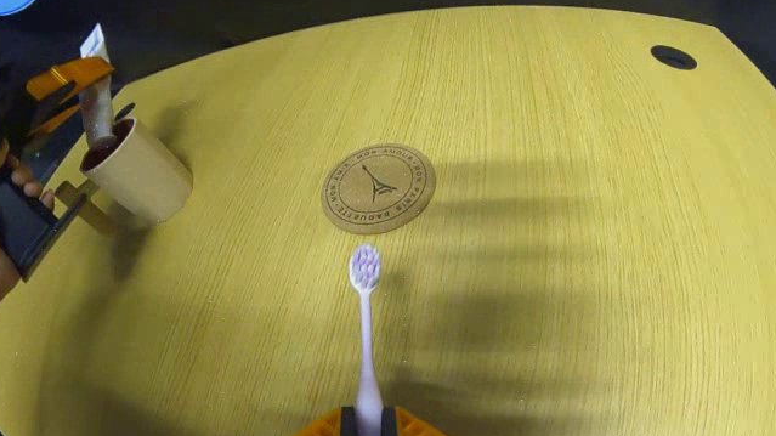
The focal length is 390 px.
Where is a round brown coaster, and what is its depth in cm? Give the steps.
Location: (380, 182)
Endpoints: (322, 193), (434, 184)
Size in pixels = sqrt((434 - 322)^2 + (193 - 184)^2) = 112 px
Physical size ≈ 9.3 cm
Distance from the camera = focal length * physical size / size in pixels = 390 * 9.3 / 112 = 32.4 cm
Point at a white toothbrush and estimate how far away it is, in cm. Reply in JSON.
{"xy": [364, 261], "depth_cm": 18.6}
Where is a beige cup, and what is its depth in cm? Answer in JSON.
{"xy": [137, 170], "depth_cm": 33.0}
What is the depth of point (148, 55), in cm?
56.0
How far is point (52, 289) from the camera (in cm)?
41.0
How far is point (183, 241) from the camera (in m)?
0.358
